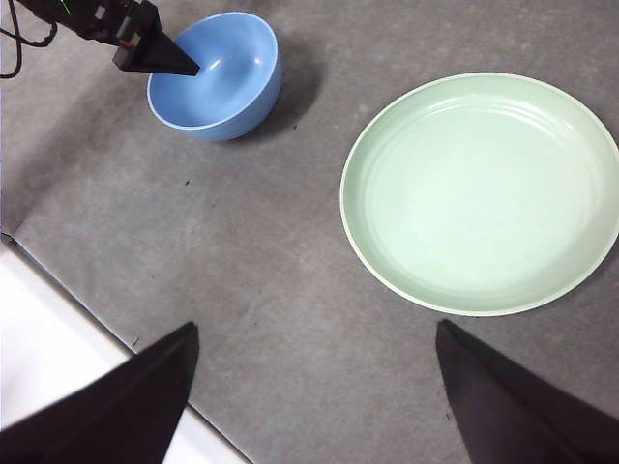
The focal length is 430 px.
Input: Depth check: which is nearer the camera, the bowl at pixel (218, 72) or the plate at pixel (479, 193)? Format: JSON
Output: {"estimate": "plate"}
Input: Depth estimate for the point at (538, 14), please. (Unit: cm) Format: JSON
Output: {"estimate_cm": 39.1}
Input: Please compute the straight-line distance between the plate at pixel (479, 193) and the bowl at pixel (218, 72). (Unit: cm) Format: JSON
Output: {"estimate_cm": 29.8}
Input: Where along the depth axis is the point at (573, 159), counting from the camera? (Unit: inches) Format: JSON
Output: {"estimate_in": 13.0}
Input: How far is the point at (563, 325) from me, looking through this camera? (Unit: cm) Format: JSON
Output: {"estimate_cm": 29.7}
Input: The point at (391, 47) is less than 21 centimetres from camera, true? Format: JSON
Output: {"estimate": false}
